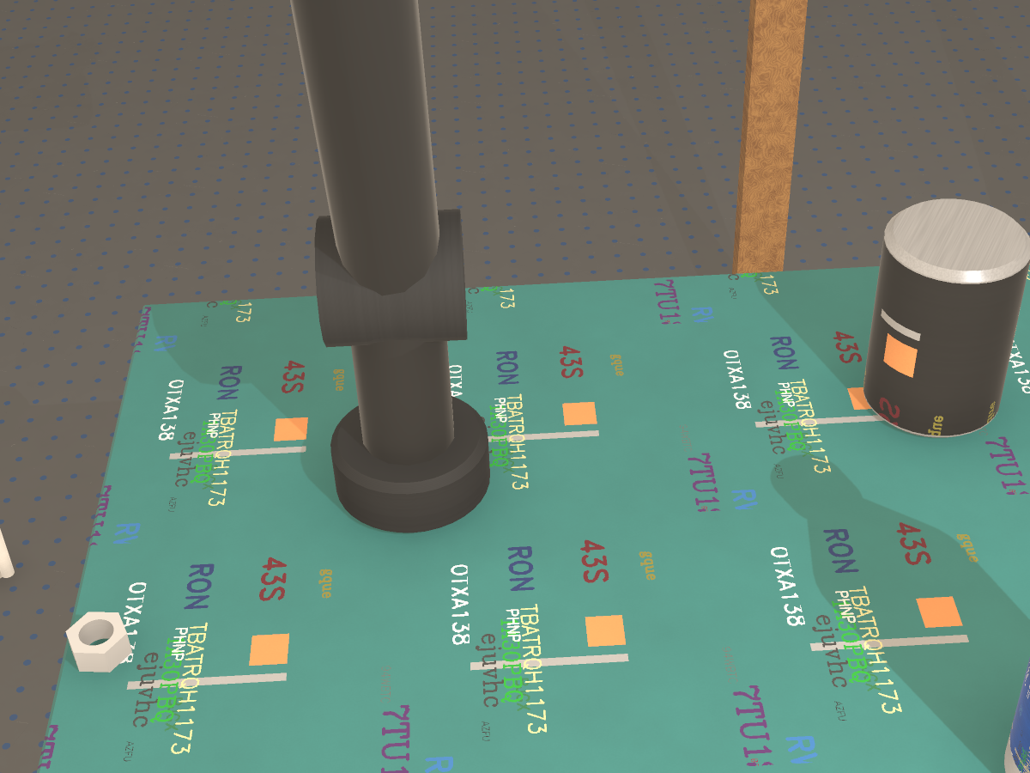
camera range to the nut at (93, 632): 76.0 centimetres
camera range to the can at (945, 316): 80.1 centimetres
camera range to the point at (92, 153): 264.7 centimetres
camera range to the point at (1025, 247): 80.1 centimetres
